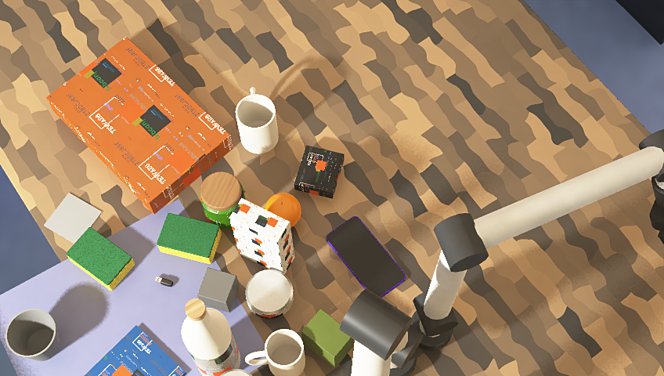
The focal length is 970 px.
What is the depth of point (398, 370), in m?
1.668
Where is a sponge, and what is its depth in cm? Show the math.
Position in the image: (100, 258)
Edges: (77, 240), (124, 276)
Span in the image = sqrt((124 - 77)^2 + (276 - 240)^2) = 59 px
True span ≈ 10.9 cm
Depth = focal length * true span / span in the image = 970 * 10.9 / 59 = 179.2 cm
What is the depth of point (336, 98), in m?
1.935
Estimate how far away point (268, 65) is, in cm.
197.0
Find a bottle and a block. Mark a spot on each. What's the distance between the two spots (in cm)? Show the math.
Bottle: pixel (209, 339), depth ≈ 151.1 cm
Block: pixel (326, 338), depth ≈ 165.2 cm
Difference in the image plane ≈ 18.3 cm
Depth difference = 165.2 - 151.1 = 14.1 cm
Distance = sqrt(difference in the image plane^2 + depth difference^2) = sqrt(18.3^2 + 14.1^2) = 23.1 cm
